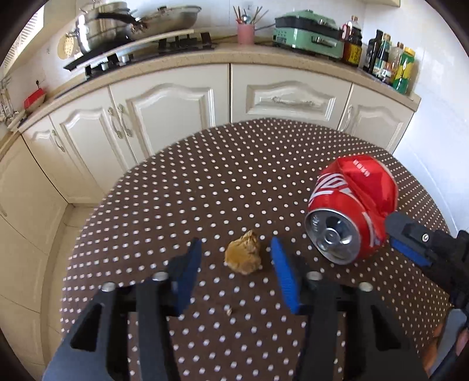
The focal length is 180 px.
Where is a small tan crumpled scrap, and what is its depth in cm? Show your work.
Location: (242, 256)
Opposite edges: (226, 265), (260, 246)
Size in pixels = √((260 − 226)² + (265 − 246)²) = 39 px
Physical size ≈ 2.8 cm
Depth = focal length × physical size / size in pixels = 180 × 2.8 / 39 = 12.9 cm
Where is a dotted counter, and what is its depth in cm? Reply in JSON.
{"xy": [234, 164], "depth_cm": 20.5}
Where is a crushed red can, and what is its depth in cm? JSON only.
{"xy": [350, 211], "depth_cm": 10.3}
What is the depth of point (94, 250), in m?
0.134
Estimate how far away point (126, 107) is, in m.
0.480
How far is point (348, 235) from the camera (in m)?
0.105
